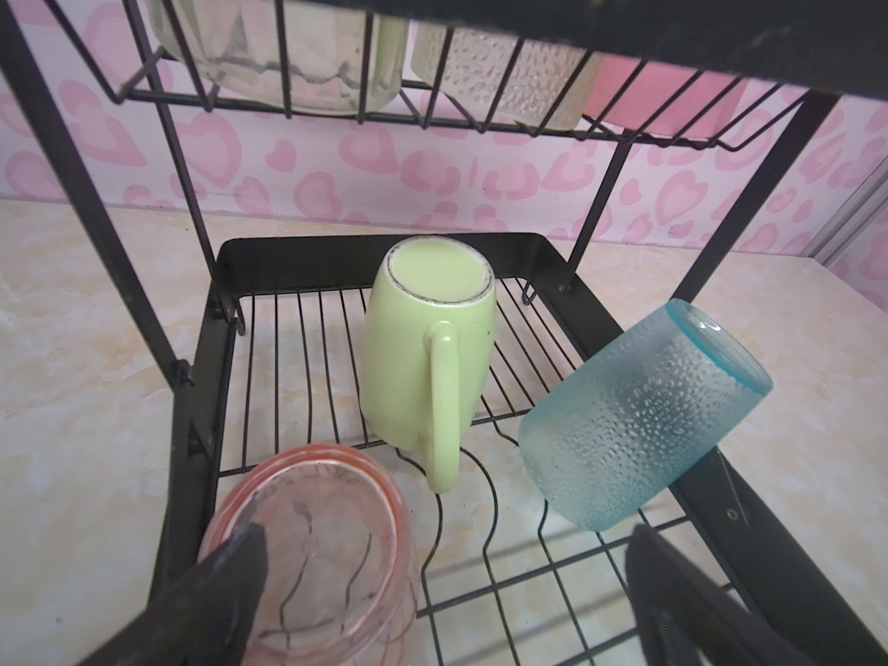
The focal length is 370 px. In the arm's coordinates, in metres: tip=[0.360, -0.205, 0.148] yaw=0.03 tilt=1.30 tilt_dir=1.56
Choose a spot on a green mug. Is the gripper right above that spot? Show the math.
Green mug: pixel (431, 311)
Spot straight below the gripper: (391, 659)
Gap right in the image ≈ -0.002 m
Gap up in the image ≈ 0.100 m
Image right, in the arm's axes = (cos(yaw), sin(yaw)) = (cos(0.03), sin(0.03)) = (1.000, 0.030)
Image up, in the arm's axes = (-sin(yaw), cos(yaw)) = (-0.030, 1.000)
Move = gap right · image right + gap up · image up = -0.002 · (1.000, 0.030) + 0.100 · (-0.030, 1.000) = (-0.005, 0.100) m
New position = tip + move = (0.360, -0.205) + (-0.005, 0.100) = (0.355, -0.105) m
Length of the move = √((-0.005)² + 0.100²) = 0.100 m
Lined up (within 0.02 m)? 0.100 ≥ 0.02, so no
